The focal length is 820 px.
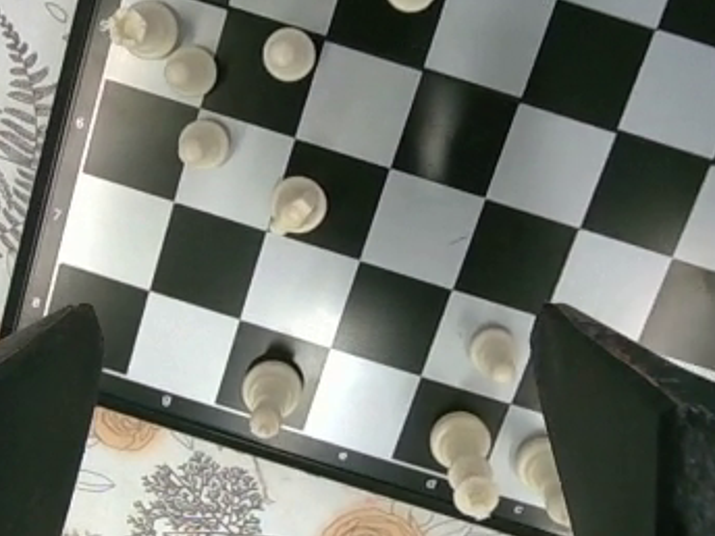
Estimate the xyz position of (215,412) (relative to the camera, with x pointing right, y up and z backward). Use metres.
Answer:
(-0.049, -0.049, -0.279)

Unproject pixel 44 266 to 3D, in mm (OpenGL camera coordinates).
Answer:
(-105, 0, -267)

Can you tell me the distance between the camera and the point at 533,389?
10.86 inches

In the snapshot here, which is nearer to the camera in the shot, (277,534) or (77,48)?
(77,48)

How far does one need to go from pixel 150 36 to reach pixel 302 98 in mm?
50

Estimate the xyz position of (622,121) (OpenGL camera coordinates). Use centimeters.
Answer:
(8.2, 4.5, -25.3)

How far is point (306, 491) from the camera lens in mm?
305

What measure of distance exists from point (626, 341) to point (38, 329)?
0.299 ft

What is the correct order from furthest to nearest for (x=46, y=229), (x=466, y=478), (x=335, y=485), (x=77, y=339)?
1. (x=335, y=485)
2. (x=46, y=229)
3. (x=466, y=478)
4. (x=77, y=339)

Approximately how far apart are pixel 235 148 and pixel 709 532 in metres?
0.196

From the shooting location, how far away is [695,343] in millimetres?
271

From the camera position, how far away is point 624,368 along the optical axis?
0.366 feet

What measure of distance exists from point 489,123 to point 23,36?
0.514ft

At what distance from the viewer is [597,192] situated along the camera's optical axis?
258 millimetres

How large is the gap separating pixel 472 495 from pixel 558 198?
0.095 meters

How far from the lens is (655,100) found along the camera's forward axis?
0.823 feet

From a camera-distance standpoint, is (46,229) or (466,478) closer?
(466,478)

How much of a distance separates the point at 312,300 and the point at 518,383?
0.074m

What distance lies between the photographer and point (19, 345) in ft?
0.393

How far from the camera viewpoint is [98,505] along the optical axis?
0.308 meters

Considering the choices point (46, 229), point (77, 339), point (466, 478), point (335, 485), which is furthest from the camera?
point (335, 485)

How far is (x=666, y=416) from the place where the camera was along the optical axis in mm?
97
